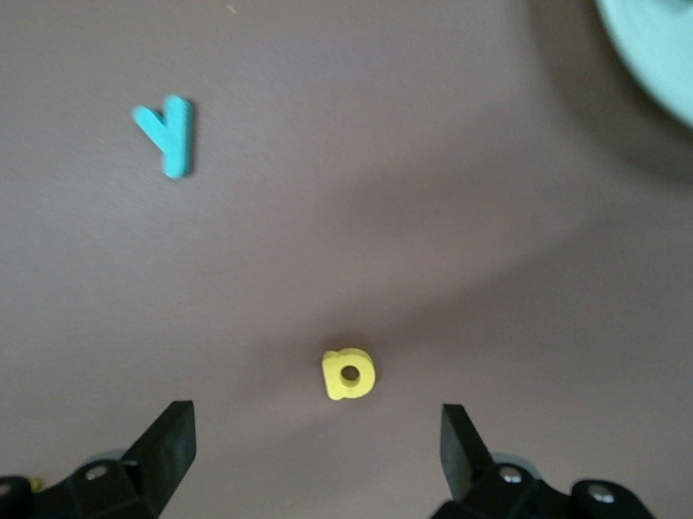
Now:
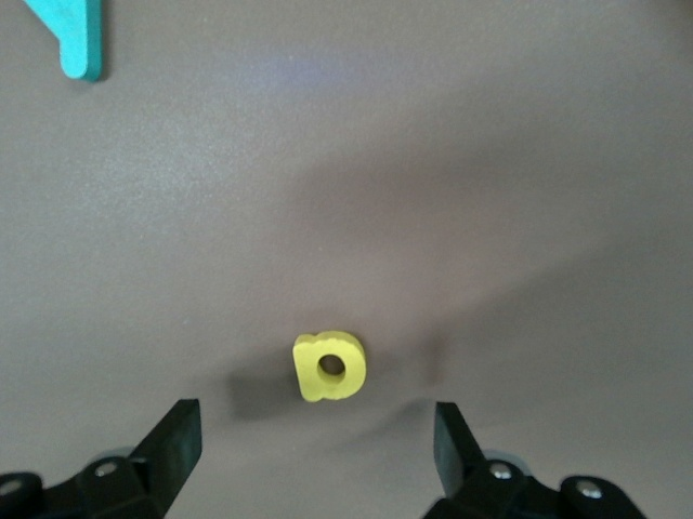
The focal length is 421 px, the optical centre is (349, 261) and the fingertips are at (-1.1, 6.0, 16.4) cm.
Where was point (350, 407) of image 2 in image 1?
[363, 403]
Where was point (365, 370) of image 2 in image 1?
[374, 376]
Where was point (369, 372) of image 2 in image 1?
[377, 377]
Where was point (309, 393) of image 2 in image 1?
[333, 393]
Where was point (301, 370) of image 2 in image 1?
[328, 377]
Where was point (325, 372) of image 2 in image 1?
[345, 378]
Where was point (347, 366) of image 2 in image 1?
[361, 373]
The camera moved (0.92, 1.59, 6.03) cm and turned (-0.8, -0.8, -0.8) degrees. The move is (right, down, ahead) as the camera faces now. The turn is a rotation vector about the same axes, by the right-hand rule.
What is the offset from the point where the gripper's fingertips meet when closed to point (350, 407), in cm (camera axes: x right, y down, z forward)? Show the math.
Same point in image 1: (363, 403)
Lens distortion: small
Corrected for the turn = (363, 403) rotated by (0.8, 0.8, 0.8) degrees = (367, 397)
Shift in x = 367 − 350 = 17 px
Pixels from centre = 367 − 349 = 18 px
Depth = (focal length × move right − pixels from centre × move ahead) / shift = (421 × 0.92 − 18 × 6.03) / 17 = (387.32 − 108.54) / 17 = 278.78 / 17 = 16.4 cm
Right of the camera = (x − centre x) × depth / focal length = (350 − 349) × 16.4 / 421 = 0.0 cm
Down from the camera = (y − centre y) × depth / focal length = (407 − 261) × 16.4 / 421 = 5.7 cm
Offset = (right, down, depth) − fingertips = (0.0, 5.7, 16.4) − (-1.1, 6.0, 16.4) = (1.1, -0.3, 0.0) cm
Between the fingers? yes
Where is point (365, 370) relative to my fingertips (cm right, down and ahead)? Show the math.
Same point in image 1: (374, 376)
Lens distortion: small, but the shift is too small to rely on once the turn is undone
Depth by eye ≈ 14.8 cm
Right of the camera = (x − centre x) × depth / focal length = (365 − 349) × 14.8 / 421 = 0.6 cm
Down from the camera = (y − centre y) × depth / focal length = (370 − 261) × 14.8 / 421 = 3.8 cm
Offset = (right, down, depth) − fingertips = (0.6, 3.8, 14.8) − (-1.1, 6.0, 16.4) = (1.7, -2.2, -1.6) cm
Between the fingers? no
